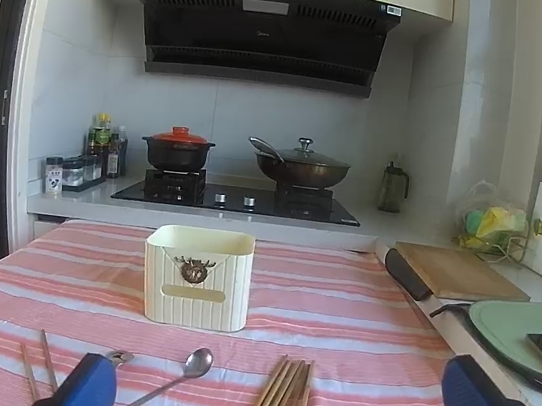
What's the actual width across the red-lidded pot? No need to be exact.

about 0.2 metres

Tell me how far into the scene the wooden board seen at (x=454, y=274) sits, measured from the camera. No need to be exact.

about 0.8 metres

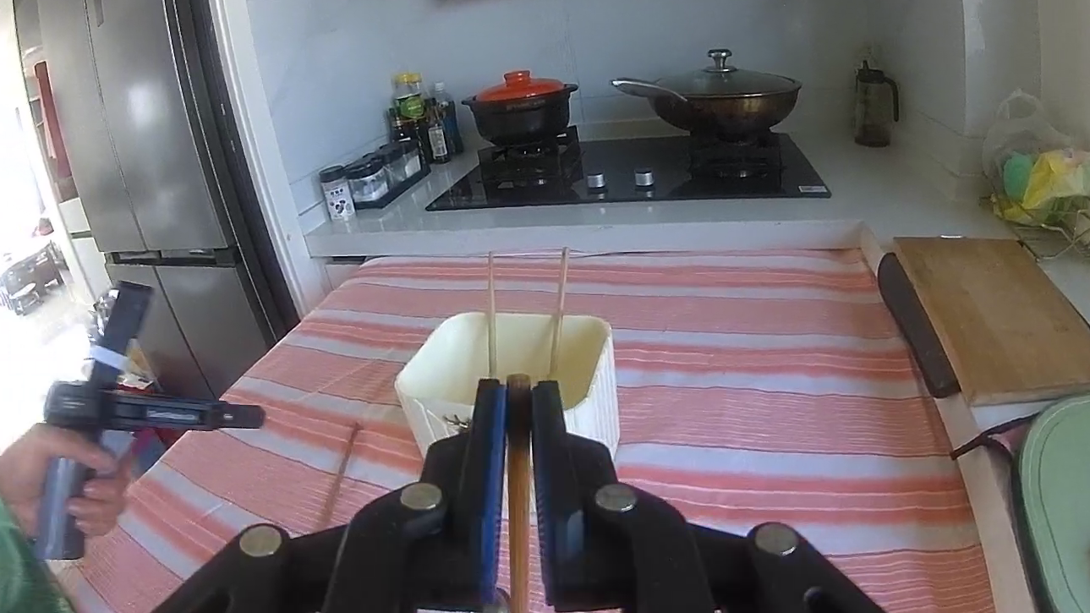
Tell me how far into the scene the red-lidded pot sits, measured from the camera. No need to be exact.

about 1.0 metres

